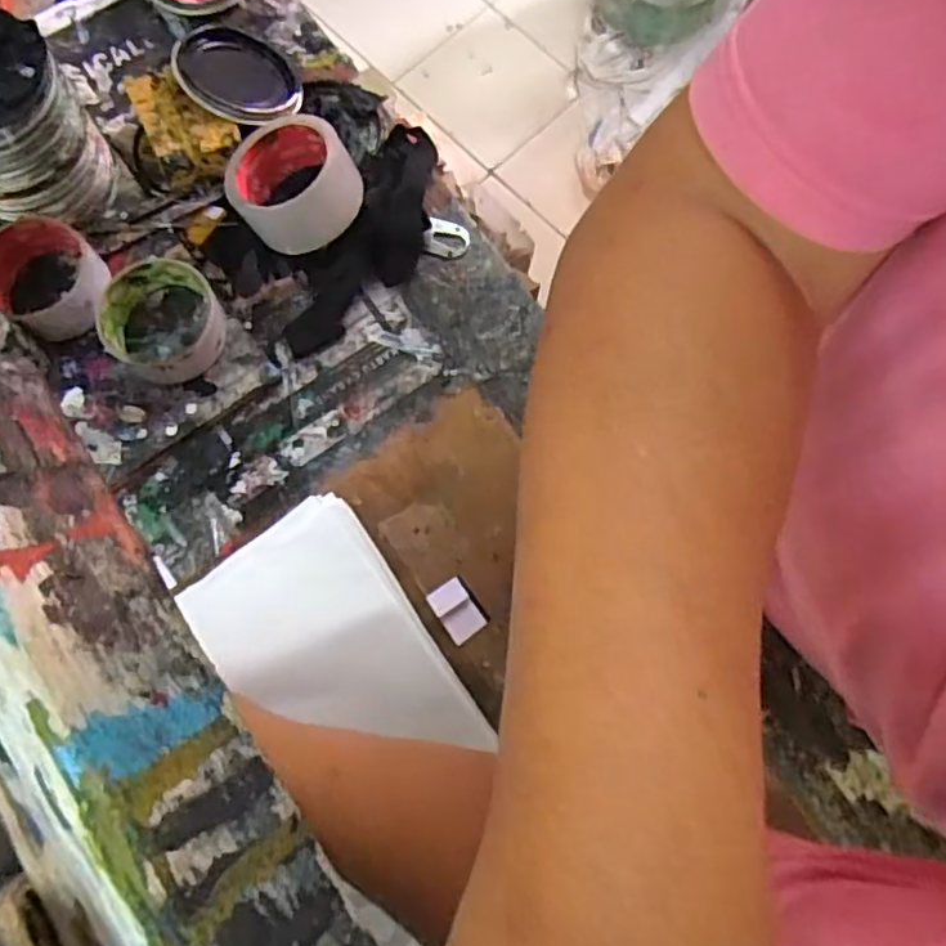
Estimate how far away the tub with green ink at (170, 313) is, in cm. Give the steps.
Edge pixels: (96, 321), (228, 321)
True size ~ 9.8 cm
Size in the image = 228 - 96 = 132 px
Focal length ~ 750 px
Distance from the camera = focal length * true size / size in the image = 750 * 9.8 / 132 = 55.7 cm
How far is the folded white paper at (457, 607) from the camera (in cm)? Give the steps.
Edge pixels: (439, 585), (474, 637)
True size ~ 4.5 cm
Size in the image = sqrt((474 - 439)**2 + (637 - 585)**2) = 63 px
Distance from the camera = focal length * true size / size in the image = 750 * 4.5 / 63 = 53.6 cm
